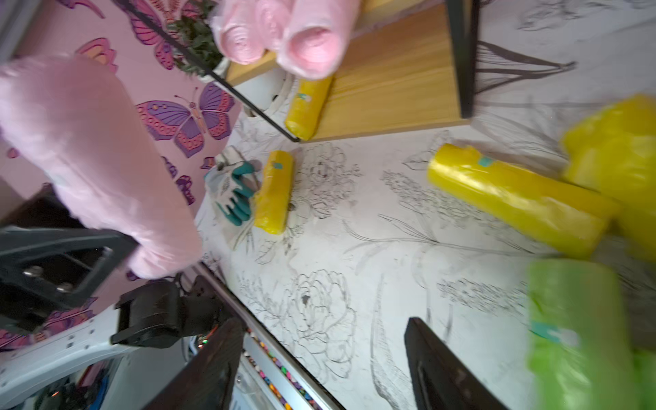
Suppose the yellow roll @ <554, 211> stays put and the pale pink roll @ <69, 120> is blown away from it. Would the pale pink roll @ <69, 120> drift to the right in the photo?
no
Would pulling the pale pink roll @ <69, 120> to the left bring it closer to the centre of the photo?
no
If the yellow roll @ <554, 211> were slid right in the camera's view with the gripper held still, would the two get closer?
no
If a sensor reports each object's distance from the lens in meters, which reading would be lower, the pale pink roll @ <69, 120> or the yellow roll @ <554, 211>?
the pale pink roll
